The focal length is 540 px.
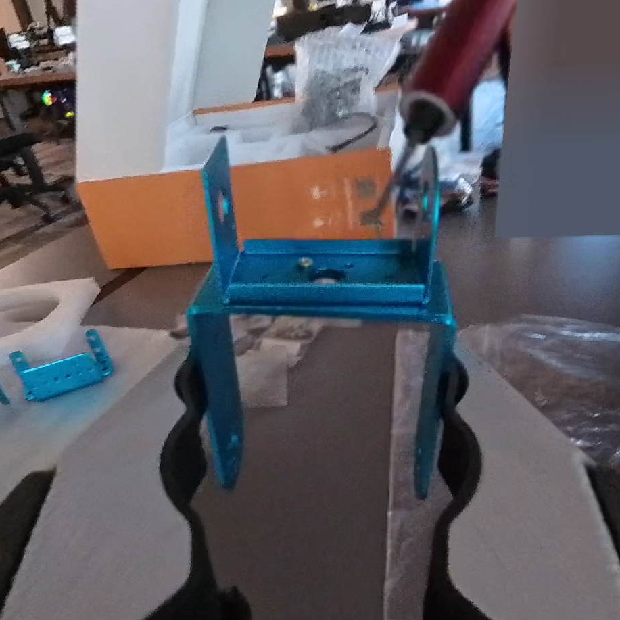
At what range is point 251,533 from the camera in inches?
9.64

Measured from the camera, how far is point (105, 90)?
48.7 cm

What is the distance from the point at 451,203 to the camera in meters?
0.569

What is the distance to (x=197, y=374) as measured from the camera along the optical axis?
121 mm

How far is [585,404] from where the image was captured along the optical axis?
11.53 inches

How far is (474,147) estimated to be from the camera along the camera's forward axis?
736 millimetres

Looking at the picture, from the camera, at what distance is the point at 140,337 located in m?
0.426

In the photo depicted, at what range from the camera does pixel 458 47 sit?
17.6cm

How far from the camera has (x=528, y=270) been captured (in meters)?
0.443
